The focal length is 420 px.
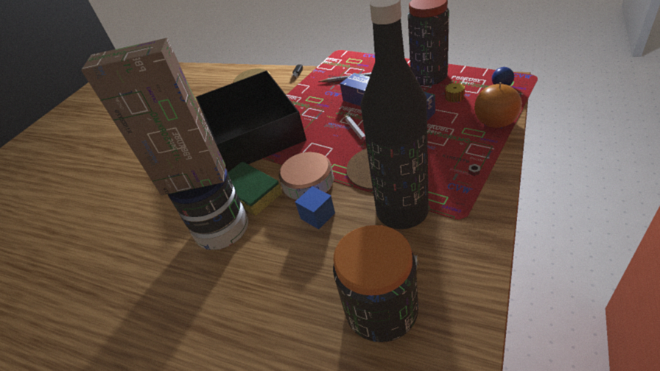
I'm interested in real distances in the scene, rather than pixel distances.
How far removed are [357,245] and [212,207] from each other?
0.749 ft

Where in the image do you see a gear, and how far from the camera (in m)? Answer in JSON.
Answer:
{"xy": [454, 92], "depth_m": 0.767}

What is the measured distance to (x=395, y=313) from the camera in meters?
0.433

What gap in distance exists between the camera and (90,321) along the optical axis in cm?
56.8

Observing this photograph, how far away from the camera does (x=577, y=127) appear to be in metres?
1.797

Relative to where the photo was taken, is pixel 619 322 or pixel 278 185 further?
pixel 619 322

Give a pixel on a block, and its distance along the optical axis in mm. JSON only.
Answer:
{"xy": [315, 207], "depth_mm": 596}

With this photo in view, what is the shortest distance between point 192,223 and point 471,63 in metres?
2.111

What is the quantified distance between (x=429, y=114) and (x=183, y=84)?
0.440 metres

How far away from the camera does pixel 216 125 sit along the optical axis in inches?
33.85

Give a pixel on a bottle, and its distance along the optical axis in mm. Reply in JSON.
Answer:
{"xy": [395, 125], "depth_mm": 466}

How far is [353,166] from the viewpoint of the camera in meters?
0.694

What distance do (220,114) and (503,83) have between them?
557mm

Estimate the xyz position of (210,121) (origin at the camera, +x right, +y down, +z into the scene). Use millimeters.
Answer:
(-249, -133, 874)

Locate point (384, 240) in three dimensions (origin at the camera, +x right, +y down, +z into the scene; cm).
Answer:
(5.7, 5.7, 44.0)

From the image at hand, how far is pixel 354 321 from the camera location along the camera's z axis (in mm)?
460

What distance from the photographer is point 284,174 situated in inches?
26.02

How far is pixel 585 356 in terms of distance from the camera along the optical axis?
1.141 metres

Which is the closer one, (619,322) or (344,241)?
(344,241)

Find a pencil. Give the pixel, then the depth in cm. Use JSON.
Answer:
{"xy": [355, 128], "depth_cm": 75.8}

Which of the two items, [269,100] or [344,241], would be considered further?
[269,100]
